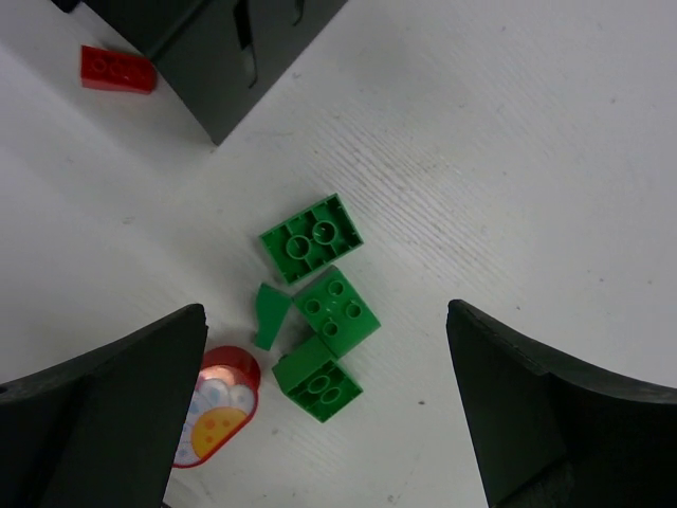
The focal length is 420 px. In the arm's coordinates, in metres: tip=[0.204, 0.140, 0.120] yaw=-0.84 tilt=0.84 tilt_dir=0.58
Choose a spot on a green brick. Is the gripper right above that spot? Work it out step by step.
Green brick: at (321, 233)
Going straight down, the gripper lands at: (306, 285)
Offset right in the image ≈ 0.008 m
Offset up in the image ≈ 0.028 m
Image right, in the arm's axes = (cos(yaw), sin(yaw)) = (cos(-0.84), sin(-0.84)) = (0.667, -0.745)
Image up, in the arm's axes = (-sin(yaw), cos(yaw)) = (0.745, 0.667)
Move = offset right × image right + offset up × image up = 0.008 × (0.667, -0.745) + 0.028 × (0.745, 0.667) = (0.026, 0.013) m
Target = tip + move = (0.204, 0.140) + (0.026, 0.013) = (0.230, 0.153) m
Length of the move = √(0.026² + 0.013²) = 0.029 m
Lined up (within 0.02 m)? 0.029 ≥ 0.02, so no
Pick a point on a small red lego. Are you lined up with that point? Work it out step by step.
Small red lego: at (113, 71)
Going straight down, the gripper lands at: (306, 285)
Offset right in the image ≈ -0.097 m
Offset up in the image ≈ 0.112 m
Image right, in the arm's axes = (cos(yaw), sin(yaw)) = (cos(-0.84), sin(-0.84)) = (0.667, -0.745)
Image up, in the arm's axes = (-sin(yaw), cos(yaw)) = (0.745, 0.667)
Move = offset right × image right + offset up × image up = -0.097 × (0.667, -0.745) + 0.112 × (0.745, 0.667) = (0.019, 0.147) m
Target = tip + move = (0.204, 0.140) + (0.019, 0.147) = (0.223, 0.287) m
Length of the move = √(0.019² + 0.147²) = 0.148 m
Lined up (within 0.02 m)? 0.148 ≥ 0.02, so no
